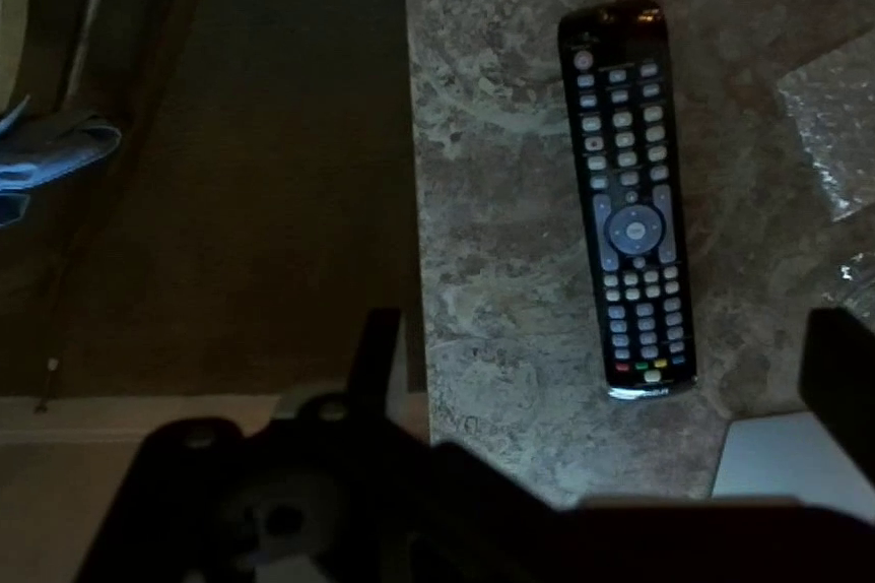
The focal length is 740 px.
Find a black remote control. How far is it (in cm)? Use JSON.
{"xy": [614, 57], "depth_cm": 32.1}
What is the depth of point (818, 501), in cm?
45.7
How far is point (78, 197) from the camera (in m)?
0.988
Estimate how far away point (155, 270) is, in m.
1.030
